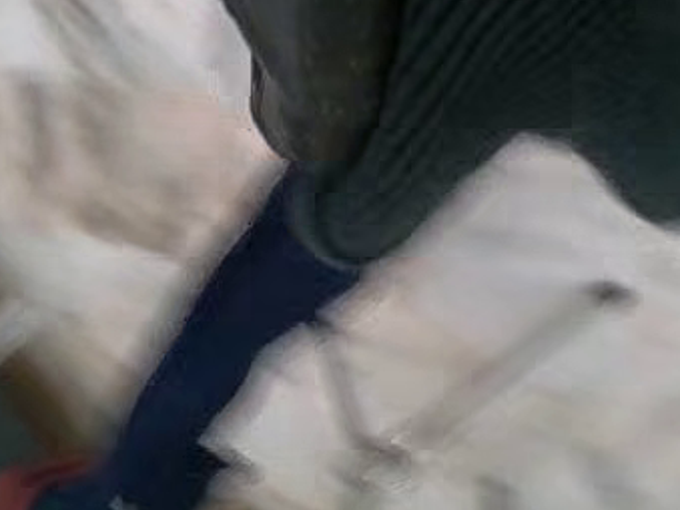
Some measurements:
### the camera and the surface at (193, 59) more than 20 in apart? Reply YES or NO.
YES

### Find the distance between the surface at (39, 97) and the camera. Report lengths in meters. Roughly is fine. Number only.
1.28

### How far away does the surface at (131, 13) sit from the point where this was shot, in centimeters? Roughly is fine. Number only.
111

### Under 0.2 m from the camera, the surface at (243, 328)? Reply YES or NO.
NO

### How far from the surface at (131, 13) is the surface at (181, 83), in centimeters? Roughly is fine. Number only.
12

